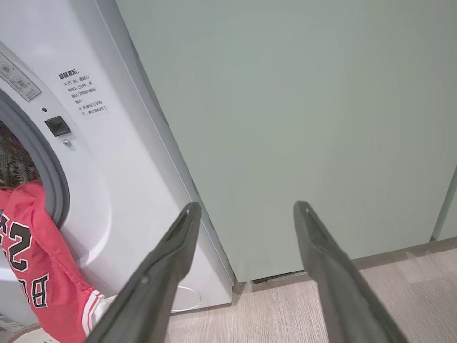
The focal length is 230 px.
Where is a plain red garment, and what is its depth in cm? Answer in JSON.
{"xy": [62, 297], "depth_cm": 40.3}
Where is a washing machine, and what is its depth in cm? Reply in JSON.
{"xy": [52, 115], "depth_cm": 28.2}
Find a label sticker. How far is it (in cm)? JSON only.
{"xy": [1, 65], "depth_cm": 24.5}
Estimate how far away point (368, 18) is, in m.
0.25
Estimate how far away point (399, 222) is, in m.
0.45
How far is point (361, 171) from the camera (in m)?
0.37
